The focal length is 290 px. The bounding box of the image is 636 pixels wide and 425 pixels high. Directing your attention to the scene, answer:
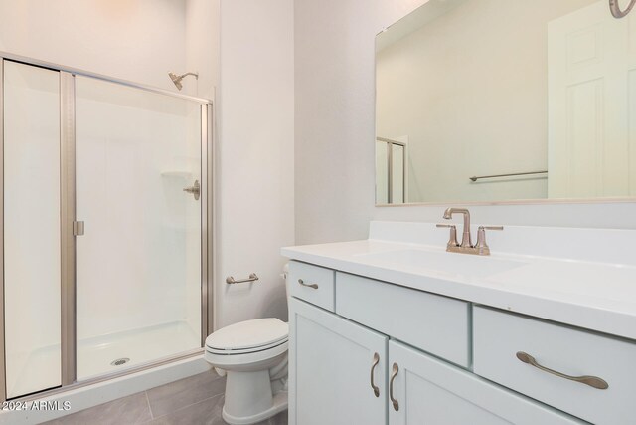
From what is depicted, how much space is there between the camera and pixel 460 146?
118 centimetres

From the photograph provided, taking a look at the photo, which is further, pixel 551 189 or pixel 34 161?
pixel 34 161

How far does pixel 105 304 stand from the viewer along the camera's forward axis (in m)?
2.08

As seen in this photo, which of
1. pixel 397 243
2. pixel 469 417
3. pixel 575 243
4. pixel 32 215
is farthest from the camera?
pixel 32 215

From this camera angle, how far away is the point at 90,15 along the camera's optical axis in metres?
2.12

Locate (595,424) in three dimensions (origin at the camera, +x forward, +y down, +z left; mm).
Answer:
(433, 314, -412)

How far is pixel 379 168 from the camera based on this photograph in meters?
1.47

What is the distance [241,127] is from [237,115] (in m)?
0.08

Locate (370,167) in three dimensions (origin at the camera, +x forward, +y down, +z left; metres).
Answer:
(1.52, -0.23, -0.27)

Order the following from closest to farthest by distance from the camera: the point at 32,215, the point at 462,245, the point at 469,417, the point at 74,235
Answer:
1. the point at 469,417
2. the point at 462,245
3. the point at 74,235
4. the point at 32,215

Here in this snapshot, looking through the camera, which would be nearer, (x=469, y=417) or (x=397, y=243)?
(x=469, y=417)

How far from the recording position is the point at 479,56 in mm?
1113

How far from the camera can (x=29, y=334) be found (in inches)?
70.8

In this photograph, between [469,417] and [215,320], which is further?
[215,320]

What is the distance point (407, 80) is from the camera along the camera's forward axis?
136 centimetres

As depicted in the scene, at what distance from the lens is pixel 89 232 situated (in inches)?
78.7

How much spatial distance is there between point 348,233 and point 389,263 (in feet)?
2.70

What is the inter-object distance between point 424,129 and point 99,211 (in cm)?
217

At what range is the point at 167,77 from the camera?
7.90 feet

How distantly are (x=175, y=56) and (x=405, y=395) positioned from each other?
2.84 m

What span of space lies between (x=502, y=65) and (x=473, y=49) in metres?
0.15

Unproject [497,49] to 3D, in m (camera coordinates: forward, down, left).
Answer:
(1.06, -0.59, -0.65)

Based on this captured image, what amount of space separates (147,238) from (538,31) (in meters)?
2.49
